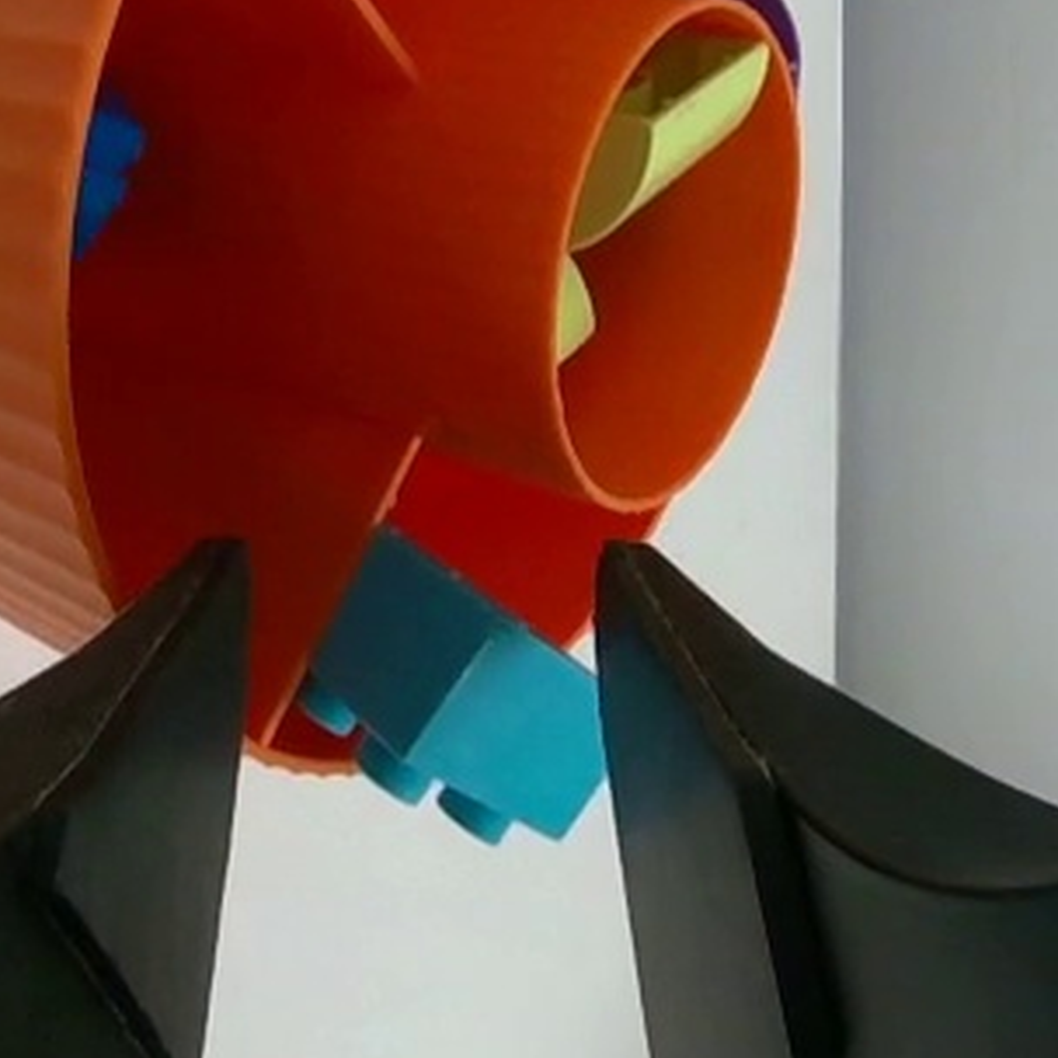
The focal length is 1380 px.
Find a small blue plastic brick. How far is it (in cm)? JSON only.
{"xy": [461, 694], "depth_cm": 15.5}
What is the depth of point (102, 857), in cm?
8.0
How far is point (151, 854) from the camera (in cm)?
9.4
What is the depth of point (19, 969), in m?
0.065
